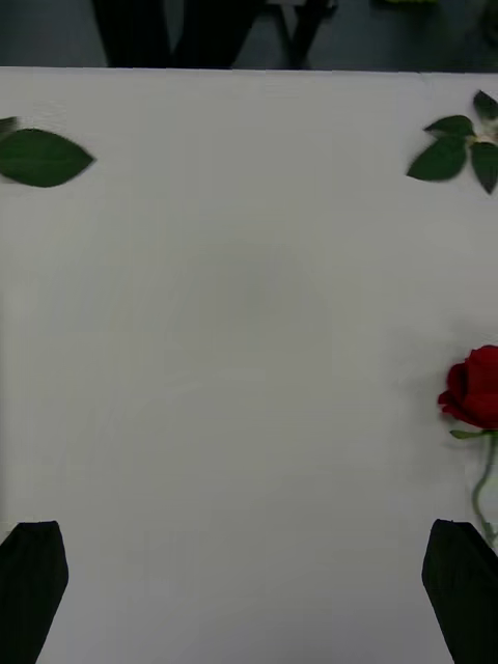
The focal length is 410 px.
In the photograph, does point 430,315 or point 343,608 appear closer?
point 343,608

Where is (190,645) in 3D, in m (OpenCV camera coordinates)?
(-0.038, 0.214, 0.274)

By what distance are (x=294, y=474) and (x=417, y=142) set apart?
1.155ft

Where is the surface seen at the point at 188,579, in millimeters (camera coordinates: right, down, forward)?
(-41, 174, 283)

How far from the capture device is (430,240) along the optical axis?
392 mm

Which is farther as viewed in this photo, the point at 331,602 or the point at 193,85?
the point at 193,85

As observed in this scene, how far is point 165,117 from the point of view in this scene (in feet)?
1.20

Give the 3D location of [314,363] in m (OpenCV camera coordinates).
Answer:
(0.057, 0.026, 0.339)

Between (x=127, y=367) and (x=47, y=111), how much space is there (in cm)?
23.3

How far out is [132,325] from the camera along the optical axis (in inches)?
12.46

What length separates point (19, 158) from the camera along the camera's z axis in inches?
12.42

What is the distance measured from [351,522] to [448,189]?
13.12 inches

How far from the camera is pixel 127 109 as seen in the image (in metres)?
0.36

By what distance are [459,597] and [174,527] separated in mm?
237

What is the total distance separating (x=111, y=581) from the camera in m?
0.27

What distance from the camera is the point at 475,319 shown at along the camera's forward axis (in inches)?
15.00

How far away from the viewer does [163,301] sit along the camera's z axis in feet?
1.07

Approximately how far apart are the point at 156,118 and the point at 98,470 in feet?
0.99

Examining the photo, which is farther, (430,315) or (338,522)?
(430,315)

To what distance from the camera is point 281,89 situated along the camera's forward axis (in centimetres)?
39.8

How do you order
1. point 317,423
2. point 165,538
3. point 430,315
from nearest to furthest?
point 165,538, point 317,423, point 430,315

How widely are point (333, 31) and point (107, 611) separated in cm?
172.2

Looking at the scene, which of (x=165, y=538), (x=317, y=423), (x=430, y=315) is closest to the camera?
(x=165, y=538)
